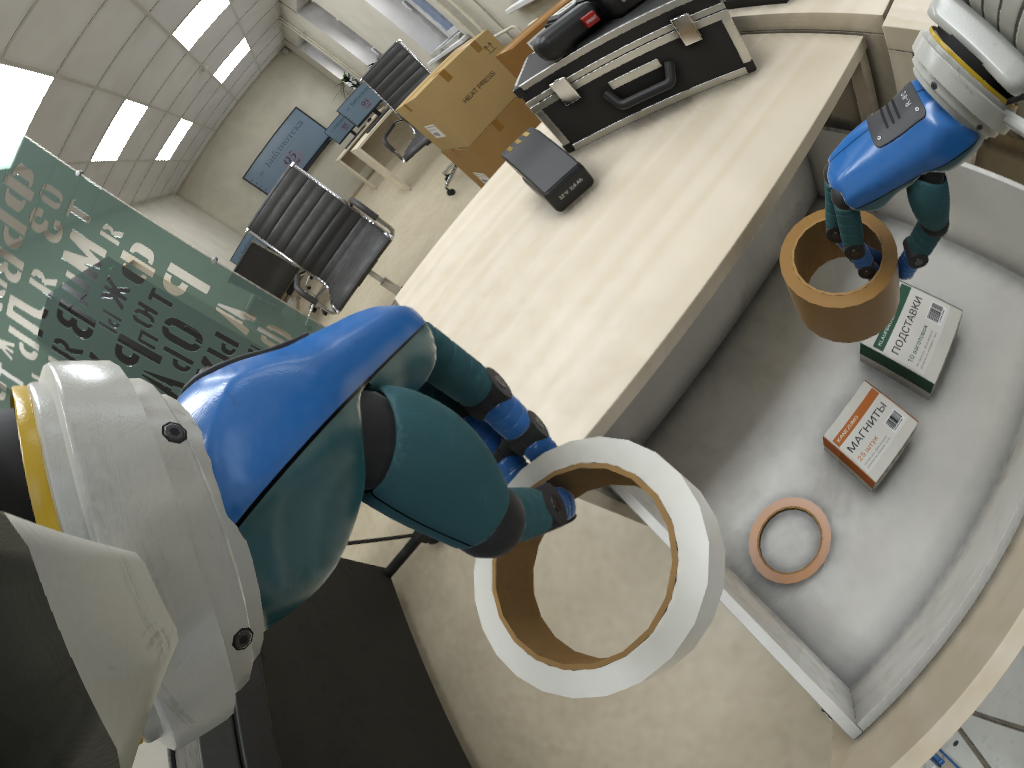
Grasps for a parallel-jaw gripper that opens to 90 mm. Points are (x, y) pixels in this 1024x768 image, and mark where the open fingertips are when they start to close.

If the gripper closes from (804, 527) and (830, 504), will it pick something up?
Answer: Yes

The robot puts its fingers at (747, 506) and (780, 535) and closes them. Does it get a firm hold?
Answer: Yes

